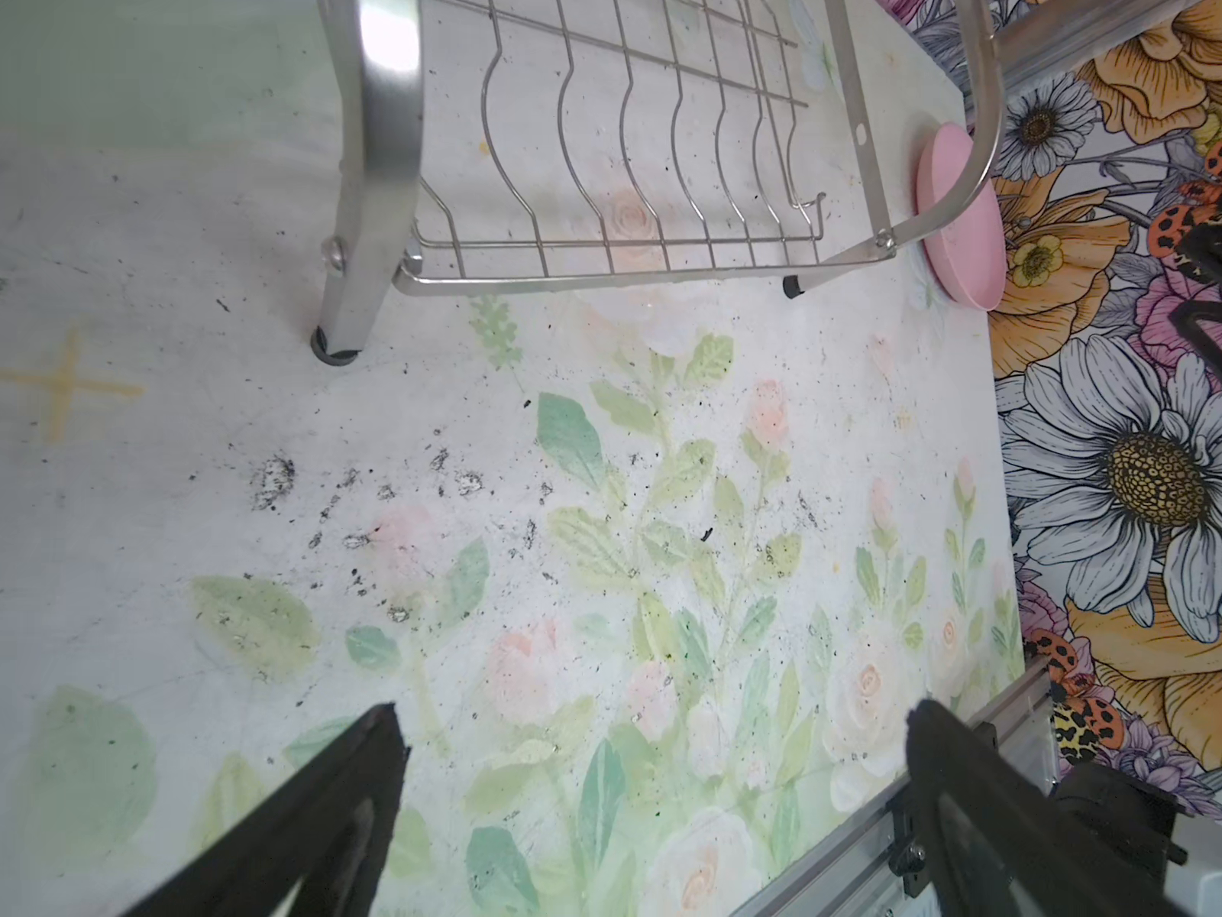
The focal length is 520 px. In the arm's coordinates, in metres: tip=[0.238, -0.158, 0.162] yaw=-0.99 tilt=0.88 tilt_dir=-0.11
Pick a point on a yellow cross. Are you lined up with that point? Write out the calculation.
Yellow cross: pixel (63, 380)
Going straight down, the gripper lands at: (426, 628)
Offset right in the picture ≈ -0.110 m
Offset up in the picture ≈ 0.078 m
Picture right, in the arm's axes = (cos(yaw), sin(yaw)) = (cos(-0.99), sin(-0.99)) = (0.549, -0.836)
Picture up, in the arm's axes = (-sin(yaw), cos(yaw)) = (0.836, 0.549)
Move = offset right × picture right + offset up × picture up = -0.110 × (0.549, -0.836) + 0.078 × (0.836, 0.549) = (0.005, 0.135) m
New position = tip + move = (0.238, -0.158) + (0.005, 0.135) = (0.243, -0.023) m
Length of the move = √(0.005² + 0.135²) = 0.135 m
Lined up (within 0.02 m)? 0.135 ≥ 0.02, so no
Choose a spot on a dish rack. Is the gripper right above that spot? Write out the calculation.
Dish rack: pixel (414, 166)
Going straight down, the gripper lands at: (426, 628)
Offset right in the picture ≈ -0.043 m
Offset up in the picture ≈ 0.105 m
Picture right, in the arm's axes = (cos(yaw), sin(yaw)) = (cos(-0.99), sin(-0.99)) = (0.549, -0.836)
Picture up, in the arm's axes = (-sin(yaw), cos(yaw)) = (0.836, 0.549)
Move = offset right × picture right + offset up × picture up = -0.043 × (0.549, -0.836) + 0.105 × (0.836, 0.549) = (0.064, 0.094) m
New position = tip + move = (0.238, -0.158) + (0.064, 0.094) = (0.302, -0.064) m
Length of the move = √(0.064² + 0.094²) = 0.114 m
Lined up (within 0.02 m)? 0.114 ≥ 0.02, so no
